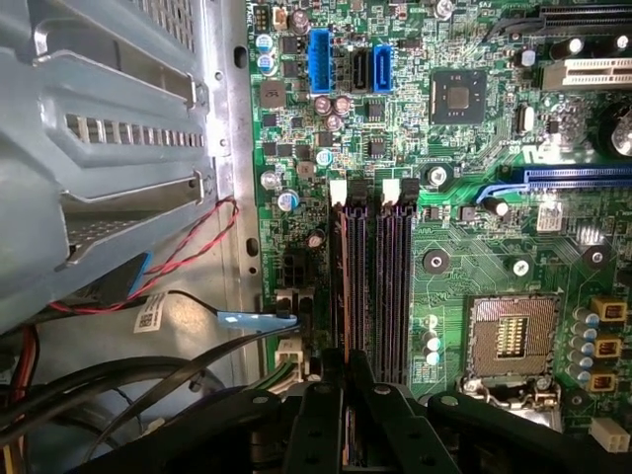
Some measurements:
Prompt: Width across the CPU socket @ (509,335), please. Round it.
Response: The CPU socket @ (509,335): about 4 cm.

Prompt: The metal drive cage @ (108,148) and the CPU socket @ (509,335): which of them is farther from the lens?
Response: The CPU socket is the farther one.

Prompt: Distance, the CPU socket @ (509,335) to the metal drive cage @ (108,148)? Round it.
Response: Best guess: 18 cm.

